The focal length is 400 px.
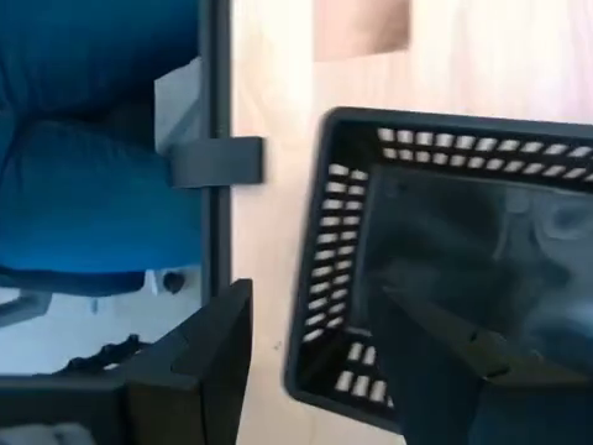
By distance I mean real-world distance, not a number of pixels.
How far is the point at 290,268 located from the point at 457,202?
0.09 metres

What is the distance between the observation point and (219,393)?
0.07m

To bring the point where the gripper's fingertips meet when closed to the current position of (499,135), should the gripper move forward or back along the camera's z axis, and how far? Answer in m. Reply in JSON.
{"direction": "forward", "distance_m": 0.025}

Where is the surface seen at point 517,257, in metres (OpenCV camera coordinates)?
(0.098, 0.016, 0.183)

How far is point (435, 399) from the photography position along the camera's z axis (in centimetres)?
7.3

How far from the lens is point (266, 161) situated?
0.22 m

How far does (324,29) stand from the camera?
0.675ft

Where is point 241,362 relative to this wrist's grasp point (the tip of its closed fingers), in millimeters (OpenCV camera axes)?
(-16, 11, -24)

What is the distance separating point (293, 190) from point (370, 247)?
0.05 meters

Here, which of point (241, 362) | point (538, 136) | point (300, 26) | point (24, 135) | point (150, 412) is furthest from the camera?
point (24, 135)

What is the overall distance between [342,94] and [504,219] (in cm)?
9.6

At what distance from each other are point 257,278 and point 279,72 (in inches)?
4.51

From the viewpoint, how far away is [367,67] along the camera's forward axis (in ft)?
0.66

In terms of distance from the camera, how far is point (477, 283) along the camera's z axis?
0.622 ft

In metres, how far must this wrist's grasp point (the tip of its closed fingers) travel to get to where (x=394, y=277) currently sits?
0.10

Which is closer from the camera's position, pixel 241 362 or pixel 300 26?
pixel 241 362

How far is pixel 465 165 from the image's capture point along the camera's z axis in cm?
17.7

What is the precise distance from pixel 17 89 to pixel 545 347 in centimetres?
45.9

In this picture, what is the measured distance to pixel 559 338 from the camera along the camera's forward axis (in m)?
0.18

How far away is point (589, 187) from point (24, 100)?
0.45 m

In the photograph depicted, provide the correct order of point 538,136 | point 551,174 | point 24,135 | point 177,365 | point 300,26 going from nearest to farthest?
1. point 177,365
2. point 538,136
3. point 551,174
4. point 300,26
5. point 24,135

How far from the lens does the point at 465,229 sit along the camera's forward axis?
0.19m

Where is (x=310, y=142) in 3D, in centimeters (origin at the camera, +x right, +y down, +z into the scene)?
(0.7, -4.2, 21.3)

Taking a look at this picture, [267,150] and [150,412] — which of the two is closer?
[150,412]

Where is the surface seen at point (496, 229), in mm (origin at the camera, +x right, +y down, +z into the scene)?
(90, 3, 185)

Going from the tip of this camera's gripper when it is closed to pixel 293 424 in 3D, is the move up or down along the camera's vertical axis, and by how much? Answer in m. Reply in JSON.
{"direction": "down", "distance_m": 0.096}

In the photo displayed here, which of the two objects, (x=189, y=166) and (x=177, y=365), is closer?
(x=177, y=365)
